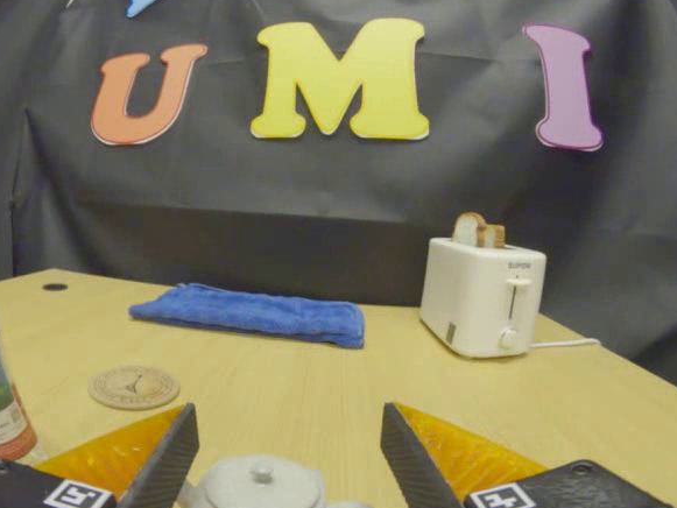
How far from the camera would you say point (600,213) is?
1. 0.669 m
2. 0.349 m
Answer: 1. 0.669 m
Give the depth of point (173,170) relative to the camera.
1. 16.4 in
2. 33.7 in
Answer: 2. 33.7 in
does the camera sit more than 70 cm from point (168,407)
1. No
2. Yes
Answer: 1. No
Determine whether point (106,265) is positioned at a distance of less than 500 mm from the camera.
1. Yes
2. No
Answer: 2. No
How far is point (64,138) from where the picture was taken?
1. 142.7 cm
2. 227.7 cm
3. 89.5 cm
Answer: 3. 89.5 cm
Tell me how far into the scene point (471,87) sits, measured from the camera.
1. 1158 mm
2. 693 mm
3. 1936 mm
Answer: 2. 693 mm
